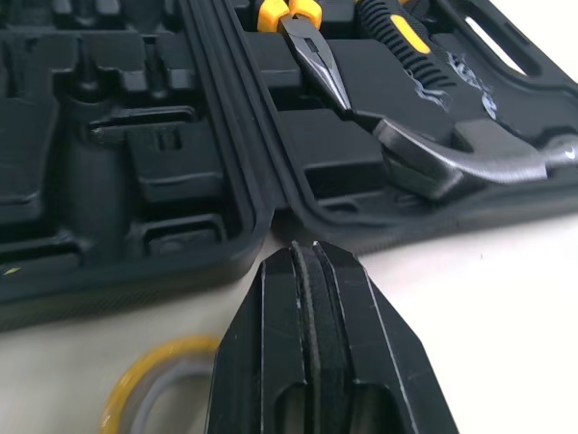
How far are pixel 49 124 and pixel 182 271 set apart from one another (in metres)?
0.08

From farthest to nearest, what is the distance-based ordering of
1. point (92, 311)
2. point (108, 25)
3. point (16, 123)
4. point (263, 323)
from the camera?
point (108, 25)
point (16, 123)
point (92, 311)
point (263, 323)

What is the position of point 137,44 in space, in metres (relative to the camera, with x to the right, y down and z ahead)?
(-0.068, -0.077, 0.166)

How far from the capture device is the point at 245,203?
124mm

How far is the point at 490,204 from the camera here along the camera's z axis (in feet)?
0.48

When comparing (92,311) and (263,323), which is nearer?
(263,323)

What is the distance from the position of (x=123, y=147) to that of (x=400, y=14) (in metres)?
0.17

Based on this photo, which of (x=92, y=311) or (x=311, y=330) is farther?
(x=92, y=311)

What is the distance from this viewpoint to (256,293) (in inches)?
2.80

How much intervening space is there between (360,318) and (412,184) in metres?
0.11

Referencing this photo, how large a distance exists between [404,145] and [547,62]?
0.14 m

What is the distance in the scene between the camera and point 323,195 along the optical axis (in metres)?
0.14

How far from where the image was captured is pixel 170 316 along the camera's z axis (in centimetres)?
11.8

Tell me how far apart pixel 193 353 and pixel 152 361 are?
0.035 ft

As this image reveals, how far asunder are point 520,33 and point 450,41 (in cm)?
5.0

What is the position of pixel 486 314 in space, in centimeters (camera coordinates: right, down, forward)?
(7.4, 3.7, 14.3)

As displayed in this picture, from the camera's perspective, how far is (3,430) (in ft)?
0.31

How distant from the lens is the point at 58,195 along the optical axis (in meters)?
0.12

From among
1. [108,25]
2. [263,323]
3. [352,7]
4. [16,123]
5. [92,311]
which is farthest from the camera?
[352,7]

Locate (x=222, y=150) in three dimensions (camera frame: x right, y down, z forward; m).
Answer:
(-0.025, -0.024, 0.137)

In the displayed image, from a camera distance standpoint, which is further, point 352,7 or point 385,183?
point 352,7

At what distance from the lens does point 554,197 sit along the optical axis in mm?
159

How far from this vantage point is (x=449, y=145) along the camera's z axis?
170 millimetres
